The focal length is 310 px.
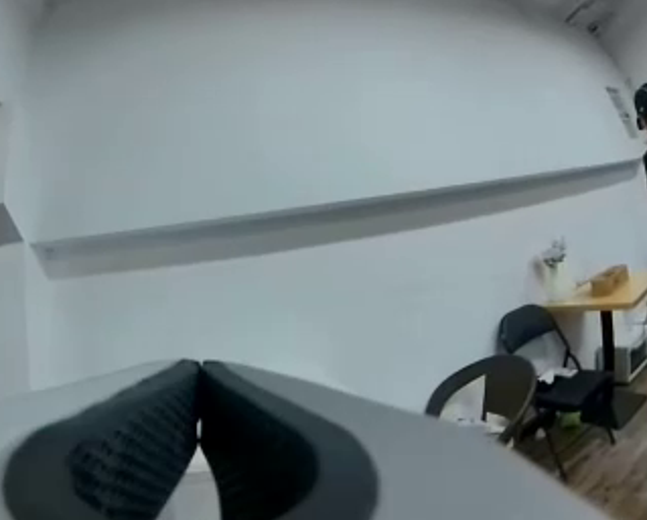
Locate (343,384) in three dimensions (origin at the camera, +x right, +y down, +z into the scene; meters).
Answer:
(0.112, 0.572, 1.463)

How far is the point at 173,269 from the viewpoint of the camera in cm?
126.4

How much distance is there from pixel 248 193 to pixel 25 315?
109.8 cm

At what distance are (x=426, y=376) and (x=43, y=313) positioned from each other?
6.086ft

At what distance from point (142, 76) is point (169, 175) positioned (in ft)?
1.975

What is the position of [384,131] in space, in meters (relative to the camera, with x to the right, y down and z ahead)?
(0.333, -0.629, 1.533)

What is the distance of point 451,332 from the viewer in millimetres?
1686

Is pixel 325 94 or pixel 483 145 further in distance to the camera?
pixel 483 145

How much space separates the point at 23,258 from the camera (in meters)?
0.867

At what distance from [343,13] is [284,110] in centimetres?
91.4

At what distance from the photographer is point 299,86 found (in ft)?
4.672

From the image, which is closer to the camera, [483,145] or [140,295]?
[140,295]

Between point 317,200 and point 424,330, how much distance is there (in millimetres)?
855

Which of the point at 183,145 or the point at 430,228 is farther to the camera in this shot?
the point at 430,228

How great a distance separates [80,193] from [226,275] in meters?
0.763

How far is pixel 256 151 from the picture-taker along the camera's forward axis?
129.5 cm

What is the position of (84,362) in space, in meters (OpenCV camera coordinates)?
(-1.014, 0.516, 1.078)

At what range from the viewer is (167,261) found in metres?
1.259

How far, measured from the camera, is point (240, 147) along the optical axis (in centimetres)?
127.3

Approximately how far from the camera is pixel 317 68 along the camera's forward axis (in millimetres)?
1479

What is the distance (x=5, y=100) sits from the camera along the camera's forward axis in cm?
74.9
